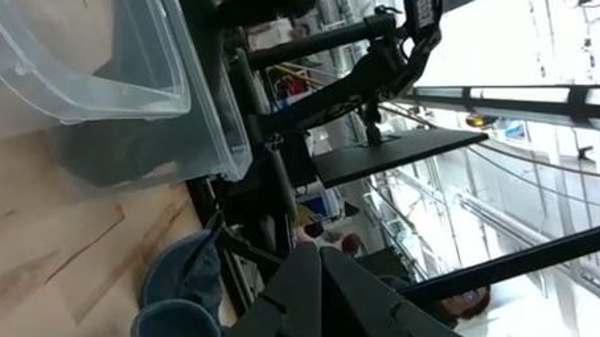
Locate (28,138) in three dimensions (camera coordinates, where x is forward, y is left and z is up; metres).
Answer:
(0.260, 0.170, 0.019)

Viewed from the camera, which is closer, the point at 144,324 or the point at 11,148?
the point at 11,148

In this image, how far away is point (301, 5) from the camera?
16.91 inches

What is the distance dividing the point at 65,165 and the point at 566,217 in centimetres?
422.5

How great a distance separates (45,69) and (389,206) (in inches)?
200.65

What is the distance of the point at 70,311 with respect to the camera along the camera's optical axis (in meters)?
0.252

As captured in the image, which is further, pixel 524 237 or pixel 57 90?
pixel 524 237

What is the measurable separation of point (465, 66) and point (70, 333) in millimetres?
4523

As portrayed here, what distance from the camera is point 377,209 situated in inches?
198.38

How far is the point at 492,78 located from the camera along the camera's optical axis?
3939 millimetres

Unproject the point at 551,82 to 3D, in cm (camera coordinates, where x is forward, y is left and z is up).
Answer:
(325.3, -186.1, 63.4)

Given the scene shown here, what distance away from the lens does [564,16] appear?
120.36 inches

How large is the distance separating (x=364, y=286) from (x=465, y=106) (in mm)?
4331

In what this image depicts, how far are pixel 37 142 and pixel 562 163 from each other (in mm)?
4132

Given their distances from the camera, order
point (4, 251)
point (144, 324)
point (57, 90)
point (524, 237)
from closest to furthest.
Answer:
point (57, 90)
point (4, 251)
point (144, 324)
point (524, 237)

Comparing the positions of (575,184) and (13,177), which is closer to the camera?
(13,177)

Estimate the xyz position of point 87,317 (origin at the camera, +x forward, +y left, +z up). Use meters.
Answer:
(0.265, 0.137, -0.096)

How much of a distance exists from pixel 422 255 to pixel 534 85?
224.7 centimetres

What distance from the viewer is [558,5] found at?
3104 millimetres

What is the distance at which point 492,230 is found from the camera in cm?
459.5

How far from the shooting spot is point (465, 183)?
16.159 ft

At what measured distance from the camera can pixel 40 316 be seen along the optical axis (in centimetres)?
22.8

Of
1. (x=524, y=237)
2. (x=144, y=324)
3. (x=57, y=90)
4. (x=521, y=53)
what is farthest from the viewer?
(x=524, y=237)
